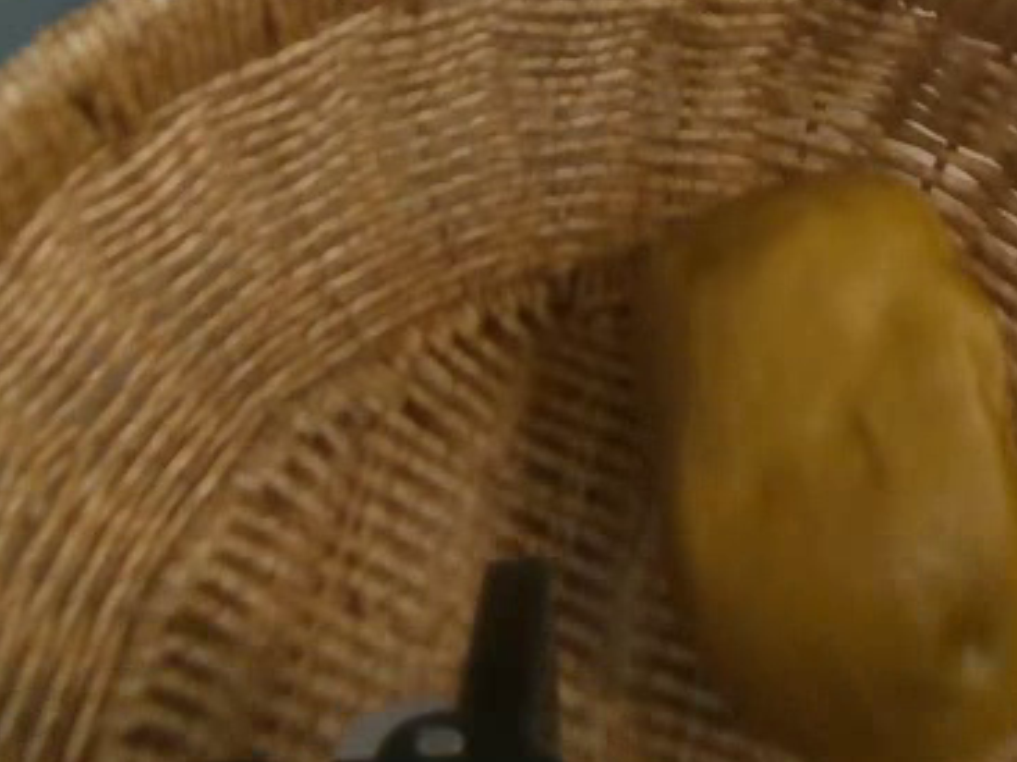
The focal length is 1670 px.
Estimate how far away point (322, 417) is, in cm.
28.3
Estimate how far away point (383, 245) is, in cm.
28.5
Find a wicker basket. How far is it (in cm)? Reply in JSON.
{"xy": [223, 369], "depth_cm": 27.4}
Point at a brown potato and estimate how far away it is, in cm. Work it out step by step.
Location: (843, 464)
Endpoints: (665, 509), (1016, 454)
Size in the image = √((1016 − 665)² + (509 − 454)²) = 355 px
Physical size ≈ 5.5 cm
Distance = focal length × physical size ÷ size in the image = 1670 × 5.5 ÷ 355 = 25.9 cm
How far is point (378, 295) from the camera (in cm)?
28.5
